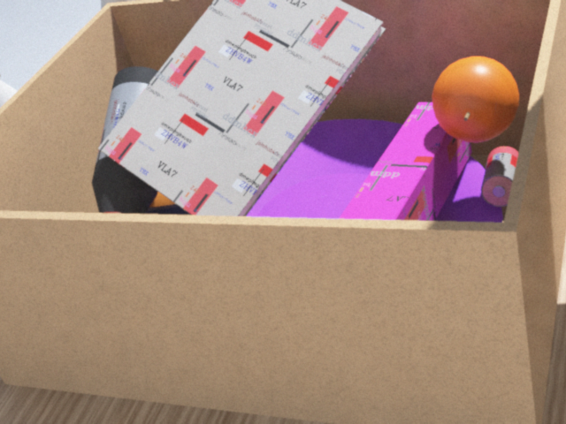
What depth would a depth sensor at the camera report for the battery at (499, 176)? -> It's about 59.2 cm away.
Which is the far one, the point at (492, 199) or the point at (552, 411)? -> That's the point at (492, 199).
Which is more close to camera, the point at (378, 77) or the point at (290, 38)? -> That would be the point at (290, 38).
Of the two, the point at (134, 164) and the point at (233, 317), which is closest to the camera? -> The point at (233, 317).
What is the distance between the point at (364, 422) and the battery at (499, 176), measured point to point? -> It's about 19.8 cm.
